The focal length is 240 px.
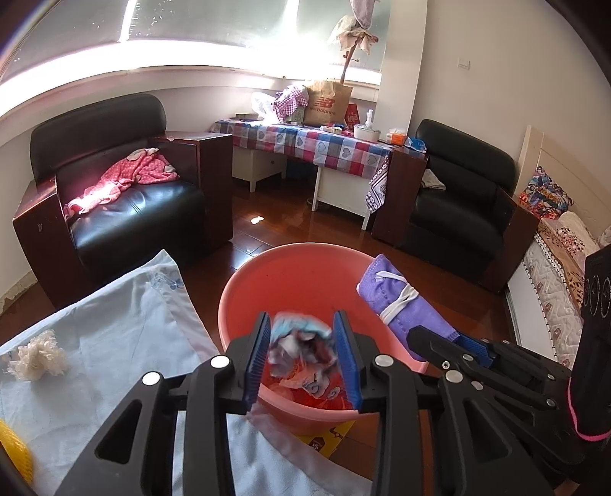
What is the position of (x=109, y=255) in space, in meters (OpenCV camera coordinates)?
(-0.625, -0.014, 0.565)

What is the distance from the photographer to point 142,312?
22.3cm

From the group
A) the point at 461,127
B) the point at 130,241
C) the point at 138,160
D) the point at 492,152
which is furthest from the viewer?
the point at 461,127

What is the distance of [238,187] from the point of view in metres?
1.739

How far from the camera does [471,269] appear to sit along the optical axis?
3.517 ft

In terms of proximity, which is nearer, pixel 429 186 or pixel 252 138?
pixel 429 186

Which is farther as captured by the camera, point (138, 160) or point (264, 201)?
point (264, 201)

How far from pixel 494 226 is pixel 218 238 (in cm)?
142.9

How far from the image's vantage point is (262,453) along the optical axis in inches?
5.27

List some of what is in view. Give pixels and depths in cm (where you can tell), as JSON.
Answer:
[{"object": "bed", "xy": [554, 260]}, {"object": "crumpled cream tissue", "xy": [38, 355]}, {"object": "salmon-pink plastic basin", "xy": [244, 290], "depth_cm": 25.4}, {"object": "blurred crumpled wrapper", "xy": [302, 343]}, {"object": "folded purple face mask", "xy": [405, 301], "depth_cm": 15.9}, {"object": "checked cloth", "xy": [306, 141], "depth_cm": 126.0}]

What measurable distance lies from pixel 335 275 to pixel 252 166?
1.483 meters

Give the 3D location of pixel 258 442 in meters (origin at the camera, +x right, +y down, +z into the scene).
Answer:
(-0.035, 0.143, 0.140)

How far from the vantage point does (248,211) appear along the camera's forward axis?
1445mm

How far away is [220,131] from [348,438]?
190.8 cm

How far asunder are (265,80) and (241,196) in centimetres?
110.6

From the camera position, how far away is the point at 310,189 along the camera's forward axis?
6.036 ft

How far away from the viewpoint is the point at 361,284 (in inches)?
7.34

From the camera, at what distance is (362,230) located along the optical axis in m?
1.402
